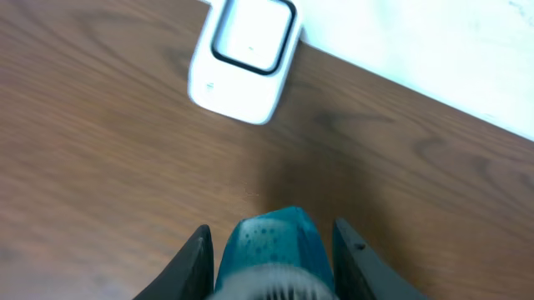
<question>Would an on-camera flash light the teal translucent plastic bottle at x=275, y=237 more strongly than the white barcode scanner?
a: yes b: no</question>
<answer>a</answer>
<question>If the teal translucent plastic bottle at x=275, y=237 were perfectly sharp in this shot, would any blur on the white barcode scanner come from it being behind the focus or in front of the focus?
a: behind the focus b: in front of the focus</question>
<answer>a</answer>
<question>Which is safer from a crop that removes the bottom part of the photo, the teal translucent plastic bottle at x=275, y=237 or the white barcode scanner?
a: the white barcode scanner b: the teal translucent plastic bottle</question>
<answer>a</answer>
